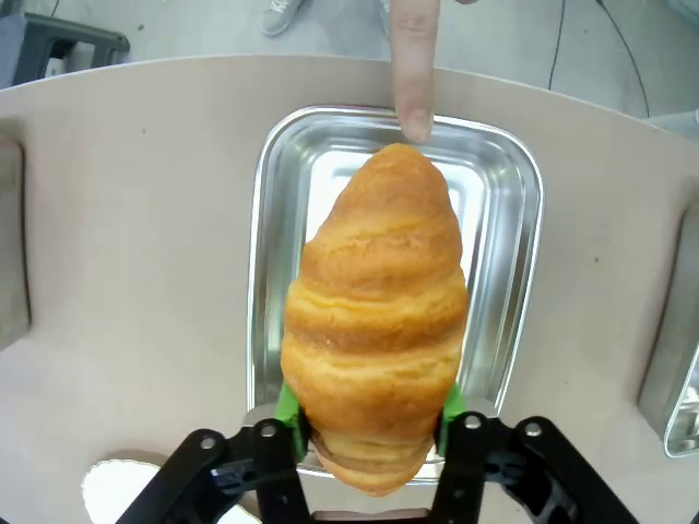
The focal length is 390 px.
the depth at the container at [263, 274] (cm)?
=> 18.2 cm
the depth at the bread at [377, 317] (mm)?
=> 103 mm
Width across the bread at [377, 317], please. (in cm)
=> 5.4 cm
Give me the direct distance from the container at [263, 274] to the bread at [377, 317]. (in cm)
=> 9.2 cm
